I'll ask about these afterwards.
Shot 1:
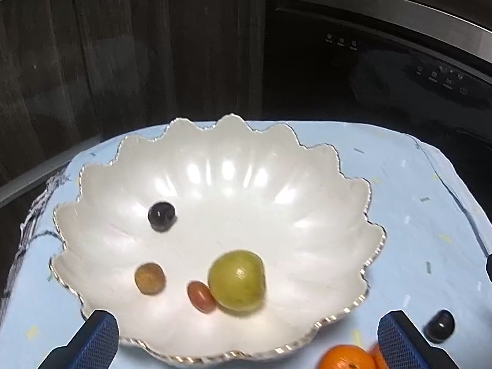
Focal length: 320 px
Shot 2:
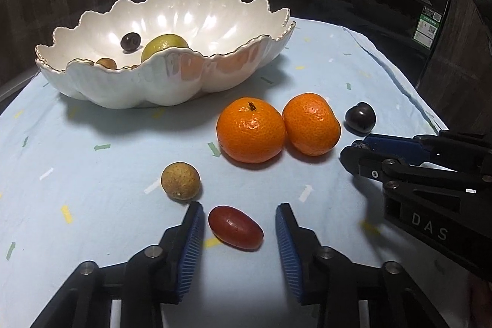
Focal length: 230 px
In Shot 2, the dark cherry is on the left.
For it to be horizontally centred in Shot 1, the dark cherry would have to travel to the right.
